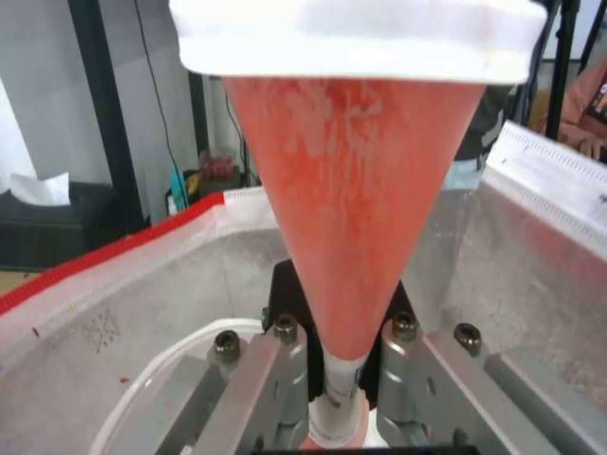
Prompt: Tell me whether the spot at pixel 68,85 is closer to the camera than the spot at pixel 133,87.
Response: yes

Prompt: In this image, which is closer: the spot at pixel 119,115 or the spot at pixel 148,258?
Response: The spot at pixel 148,258, by the look of it.

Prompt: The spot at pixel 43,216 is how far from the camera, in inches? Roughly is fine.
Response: It's about 23 inches away.

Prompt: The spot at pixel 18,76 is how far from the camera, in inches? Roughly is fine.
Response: Approximately 24 inches.

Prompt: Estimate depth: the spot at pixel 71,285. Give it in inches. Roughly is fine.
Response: 7 inches or so.

